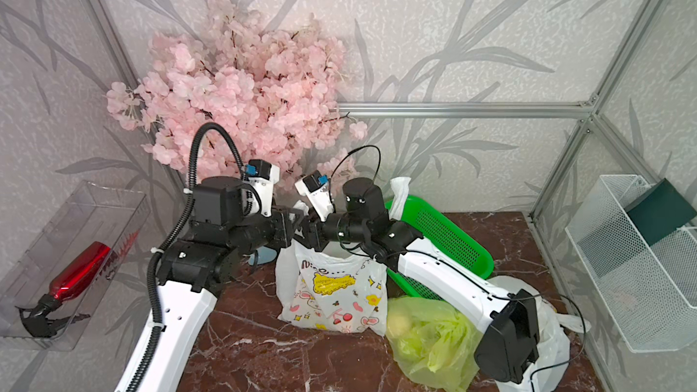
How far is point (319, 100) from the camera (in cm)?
74.1
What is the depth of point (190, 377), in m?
0.880
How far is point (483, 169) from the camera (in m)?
1.149
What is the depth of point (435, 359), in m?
0.753
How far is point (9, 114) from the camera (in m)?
0.598
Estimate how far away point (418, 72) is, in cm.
91.4
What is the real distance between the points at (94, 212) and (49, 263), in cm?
16.1
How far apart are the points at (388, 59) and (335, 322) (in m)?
0.665
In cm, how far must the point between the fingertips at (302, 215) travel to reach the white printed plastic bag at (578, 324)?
74.5
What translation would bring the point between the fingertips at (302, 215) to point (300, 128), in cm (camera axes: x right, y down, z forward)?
-1.2, -18.8, 5.9
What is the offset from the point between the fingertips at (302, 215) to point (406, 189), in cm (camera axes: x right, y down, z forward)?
21.1, -5.9, 6.0
